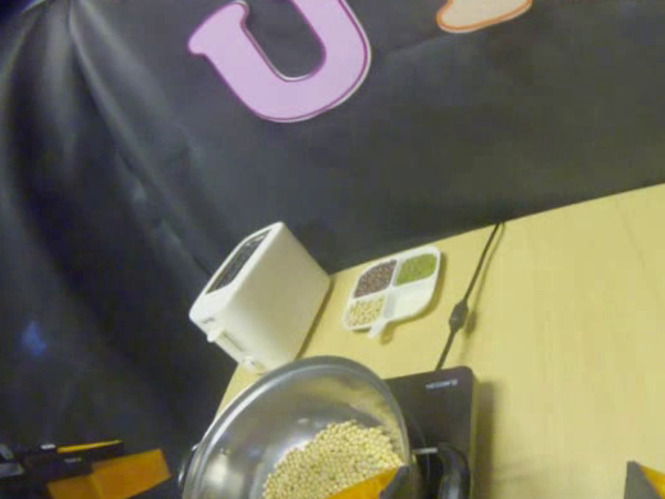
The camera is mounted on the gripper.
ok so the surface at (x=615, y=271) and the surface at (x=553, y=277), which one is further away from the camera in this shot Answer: the surface at (x=553, y=277)
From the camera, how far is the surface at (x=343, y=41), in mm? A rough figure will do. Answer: approximately 488 mm
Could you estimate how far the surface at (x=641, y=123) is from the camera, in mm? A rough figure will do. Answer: approximately 412 mm
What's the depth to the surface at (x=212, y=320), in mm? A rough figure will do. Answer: approximately 625 mm
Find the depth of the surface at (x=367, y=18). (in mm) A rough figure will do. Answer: approximately 456 mm
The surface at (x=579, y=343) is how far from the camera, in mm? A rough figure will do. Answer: approximately 354 mm
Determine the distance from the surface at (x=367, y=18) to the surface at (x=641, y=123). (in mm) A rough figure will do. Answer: approximately 396 mm
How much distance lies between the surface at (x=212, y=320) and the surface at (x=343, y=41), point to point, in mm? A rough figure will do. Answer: approximately 476 mm
